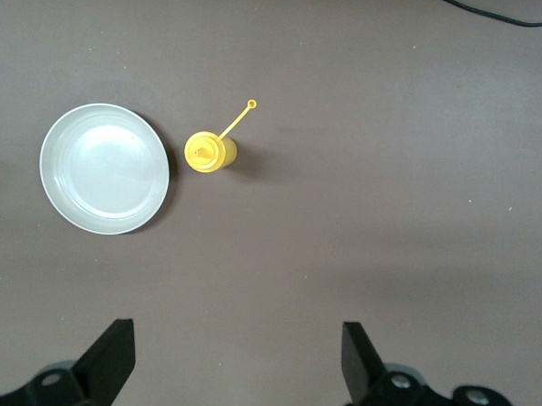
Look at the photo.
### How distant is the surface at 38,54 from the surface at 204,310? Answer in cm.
approx. 47.6 cm

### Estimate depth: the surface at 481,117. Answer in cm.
approx. 53.7 cm

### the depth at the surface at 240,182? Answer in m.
approx. 0.554 m

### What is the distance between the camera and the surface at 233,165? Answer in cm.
approx. 55.0 cm

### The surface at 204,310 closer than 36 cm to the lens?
no

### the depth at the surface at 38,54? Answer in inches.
approx. 20.8 in

